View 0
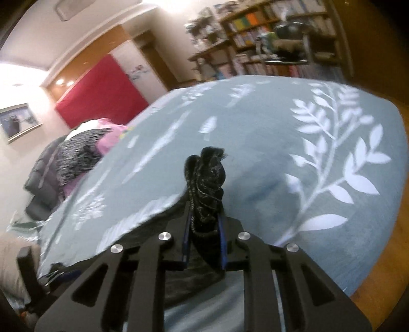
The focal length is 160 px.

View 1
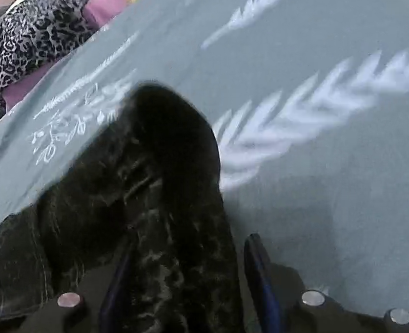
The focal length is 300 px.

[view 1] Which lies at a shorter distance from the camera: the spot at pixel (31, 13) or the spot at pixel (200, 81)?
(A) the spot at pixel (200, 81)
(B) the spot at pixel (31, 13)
A

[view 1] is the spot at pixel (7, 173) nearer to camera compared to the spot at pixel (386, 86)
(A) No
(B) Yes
A

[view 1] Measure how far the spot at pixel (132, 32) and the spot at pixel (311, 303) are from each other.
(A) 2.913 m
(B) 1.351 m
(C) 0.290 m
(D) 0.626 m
D

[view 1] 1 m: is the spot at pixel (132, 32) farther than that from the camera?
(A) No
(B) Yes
A

